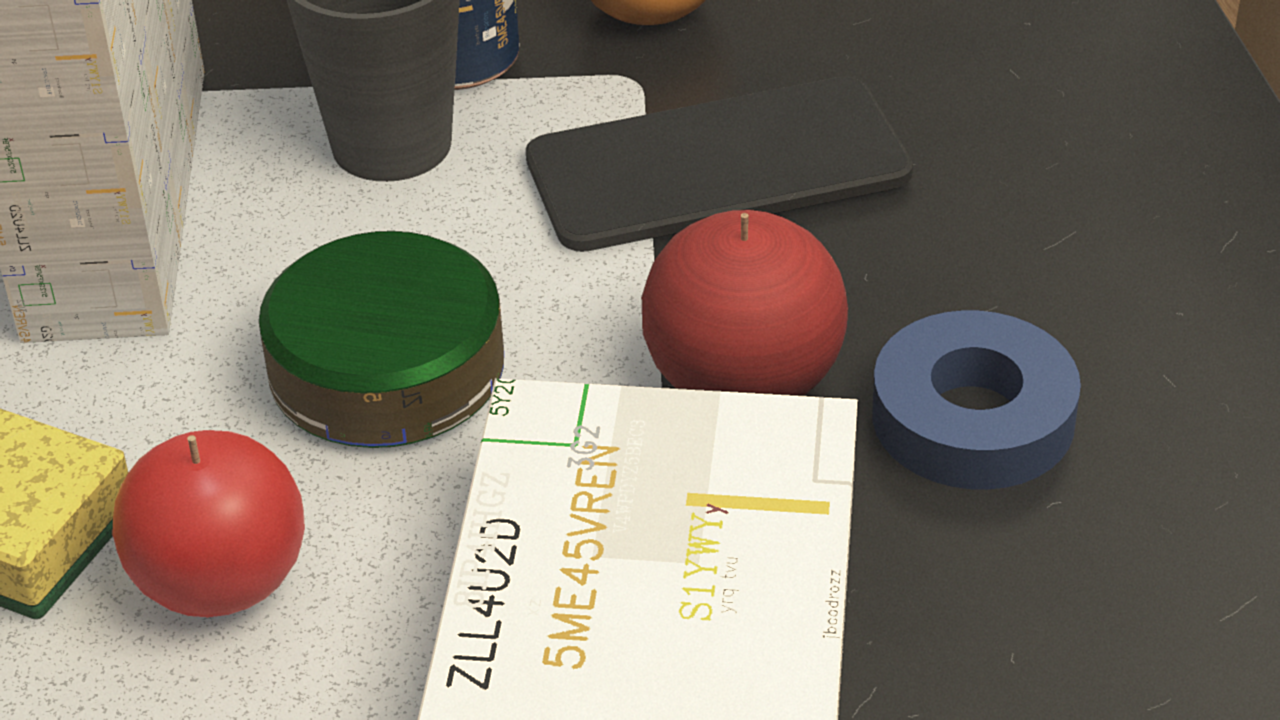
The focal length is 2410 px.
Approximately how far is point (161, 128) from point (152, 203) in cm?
4.1

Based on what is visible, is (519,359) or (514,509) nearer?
(514,509)

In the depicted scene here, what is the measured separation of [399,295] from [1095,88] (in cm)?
31.9

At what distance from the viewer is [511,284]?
90.5 centimetres

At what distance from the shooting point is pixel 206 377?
34.31 inches

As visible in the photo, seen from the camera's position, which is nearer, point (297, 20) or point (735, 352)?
point (735, 352)

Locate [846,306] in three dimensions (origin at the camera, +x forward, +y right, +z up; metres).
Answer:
(0.834, 0.072, 0.019)

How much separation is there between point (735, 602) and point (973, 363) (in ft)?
0.558

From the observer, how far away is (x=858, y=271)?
2.979 feet

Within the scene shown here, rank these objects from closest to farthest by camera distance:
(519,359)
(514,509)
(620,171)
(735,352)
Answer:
(514,509) < (735,352) < (519,359) < (620,171)

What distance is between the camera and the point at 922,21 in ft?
3.372

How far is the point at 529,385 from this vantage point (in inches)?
31.48

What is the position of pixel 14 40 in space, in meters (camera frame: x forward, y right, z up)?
(0.797, -0.207, 0.106)

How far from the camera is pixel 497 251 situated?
0.920 m

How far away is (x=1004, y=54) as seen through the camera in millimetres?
1009

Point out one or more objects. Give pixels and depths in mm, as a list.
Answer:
- phone (715, 162): 944 mm

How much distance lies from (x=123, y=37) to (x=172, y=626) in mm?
205

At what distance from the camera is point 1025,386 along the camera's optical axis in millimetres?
832
